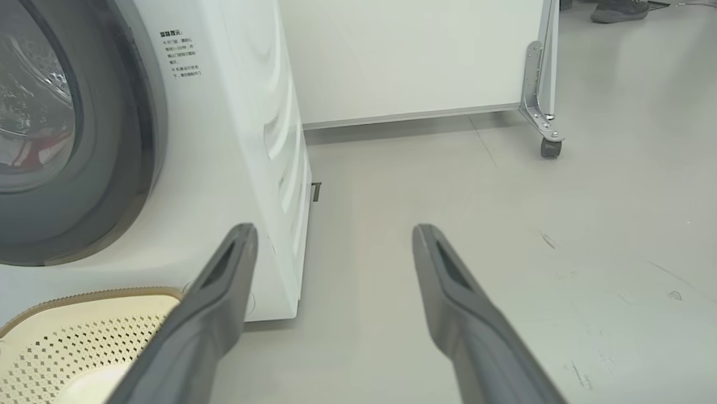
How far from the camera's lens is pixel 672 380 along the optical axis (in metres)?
0.503

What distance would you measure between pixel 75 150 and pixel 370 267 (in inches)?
18.59

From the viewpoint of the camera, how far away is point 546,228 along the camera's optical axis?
743mm

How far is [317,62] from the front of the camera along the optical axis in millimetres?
924

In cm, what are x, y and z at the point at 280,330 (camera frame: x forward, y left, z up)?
(60.0, 11.9, -19.5)

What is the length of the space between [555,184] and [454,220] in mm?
234

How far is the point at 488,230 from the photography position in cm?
74.9

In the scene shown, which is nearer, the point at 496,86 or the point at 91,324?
the point at 91,324

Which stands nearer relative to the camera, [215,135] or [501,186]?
[215,135]

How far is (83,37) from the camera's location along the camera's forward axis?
313 millimetres

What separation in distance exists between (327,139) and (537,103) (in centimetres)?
52.5

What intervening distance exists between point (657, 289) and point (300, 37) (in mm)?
796

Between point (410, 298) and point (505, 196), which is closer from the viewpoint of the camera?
point (410, 298)

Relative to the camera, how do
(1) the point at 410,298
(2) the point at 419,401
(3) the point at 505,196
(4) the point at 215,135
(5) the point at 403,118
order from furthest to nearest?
1. (5) the point at 403,118
2. (3) the point at 505,196
3. (1) the point at 410,298
4. (2) the point at 419,401
5. (4) the point at 215,135

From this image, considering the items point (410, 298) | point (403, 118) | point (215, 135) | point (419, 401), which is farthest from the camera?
point (403, 118)

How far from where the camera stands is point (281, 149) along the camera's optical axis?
1.924 ft

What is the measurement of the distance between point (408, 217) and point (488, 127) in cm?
42.0

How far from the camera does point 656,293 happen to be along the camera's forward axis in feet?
2.000

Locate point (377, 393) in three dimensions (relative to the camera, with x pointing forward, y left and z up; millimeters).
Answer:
(513, -23, -243)

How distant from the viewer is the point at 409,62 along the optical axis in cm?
93.5

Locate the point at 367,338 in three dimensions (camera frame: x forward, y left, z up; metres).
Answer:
(0.581, -0.011, -0.196)

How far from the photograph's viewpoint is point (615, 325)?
573 millimetres

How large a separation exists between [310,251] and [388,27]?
521mm
